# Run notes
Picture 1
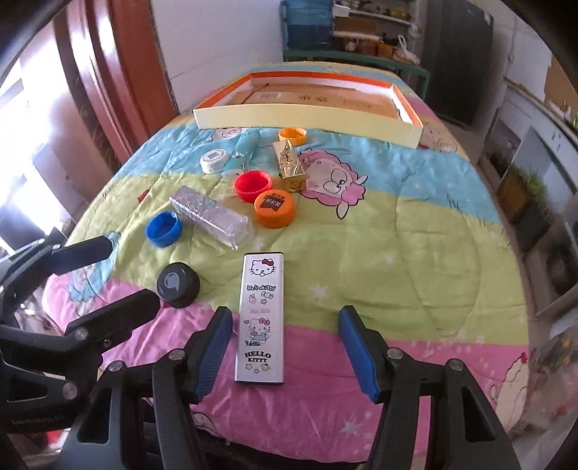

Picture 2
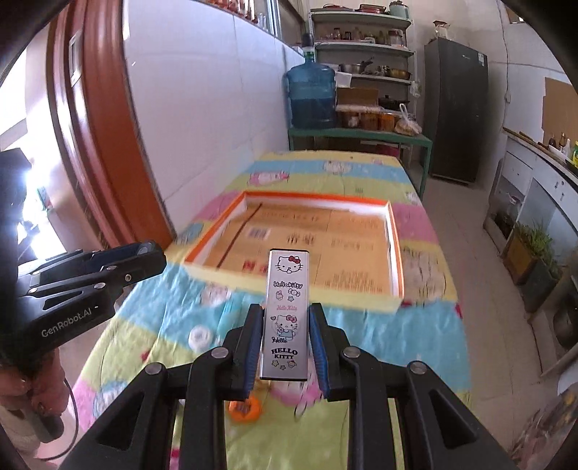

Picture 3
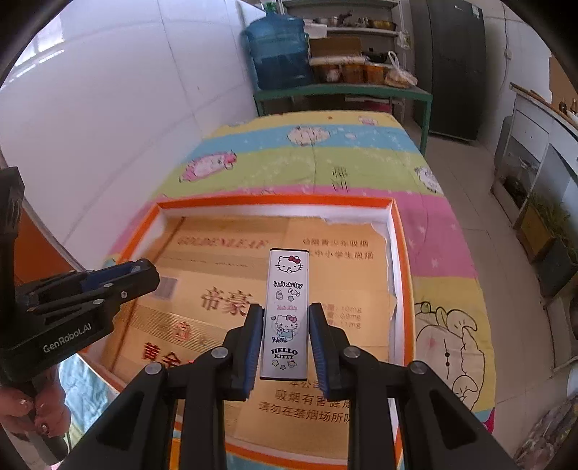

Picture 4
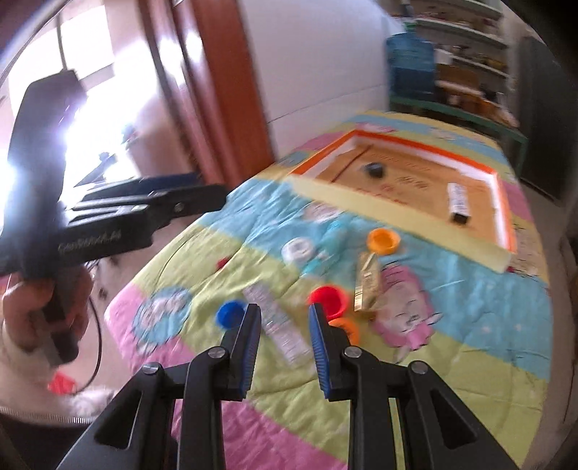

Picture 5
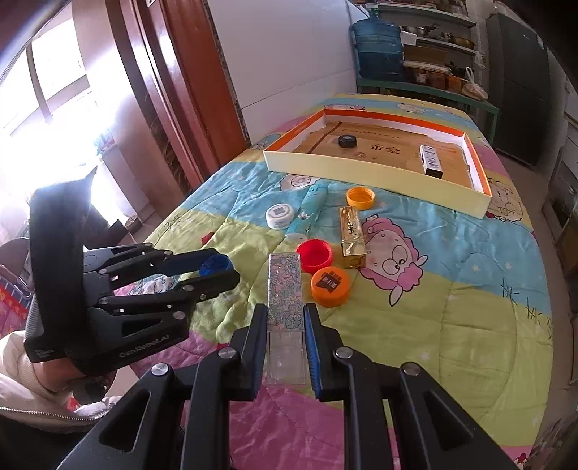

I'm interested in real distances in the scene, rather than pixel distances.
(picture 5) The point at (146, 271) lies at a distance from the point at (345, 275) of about 16.4 cm.
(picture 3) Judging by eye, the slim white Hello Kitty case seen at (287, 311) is 11.8 cm from the camera.
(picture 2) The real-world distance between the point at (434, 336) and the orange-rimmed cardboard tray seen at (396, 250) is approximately 13.5 cm.
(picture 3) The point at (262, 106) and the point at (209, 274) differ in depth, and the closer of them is the point at (209, 274).
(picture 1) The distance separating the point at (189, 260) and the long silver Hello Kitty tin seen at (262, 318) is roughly 7.3 cm.
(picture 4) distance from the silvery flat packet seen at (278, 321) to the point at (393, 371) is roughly 10.7 cm
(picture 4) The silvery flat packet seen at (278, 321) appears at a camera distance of 16.5 cm.
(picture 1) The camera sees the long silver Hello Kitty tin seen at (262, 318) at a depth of 11.6 cm.
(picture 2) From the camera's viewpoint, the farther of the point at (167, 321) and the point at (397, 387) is the point at (167, 321).
